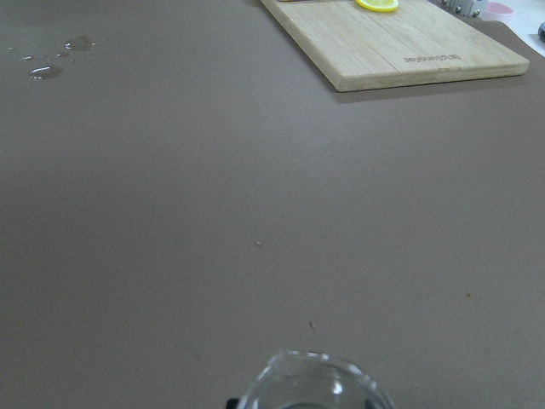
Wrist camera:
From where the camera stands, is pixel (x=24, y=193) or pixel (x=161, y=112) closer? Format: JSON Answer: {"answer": "pixel (x=24, y=193)"}
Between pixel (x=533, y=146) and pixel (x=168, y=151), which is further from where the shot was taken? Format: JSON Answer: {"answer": "pixel (x=533, y=146)"}
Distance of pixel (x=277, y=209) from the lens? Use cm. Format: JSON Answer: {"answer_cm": 26.5}
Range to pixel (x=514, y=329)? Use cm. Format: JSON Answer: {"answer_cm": 21.4}
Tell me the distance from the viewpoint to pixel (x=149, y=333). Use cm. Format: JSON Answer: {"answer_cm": 19.6}
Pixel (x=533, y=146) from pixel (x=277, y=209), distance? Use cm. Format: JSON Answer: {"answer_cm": 24.9}
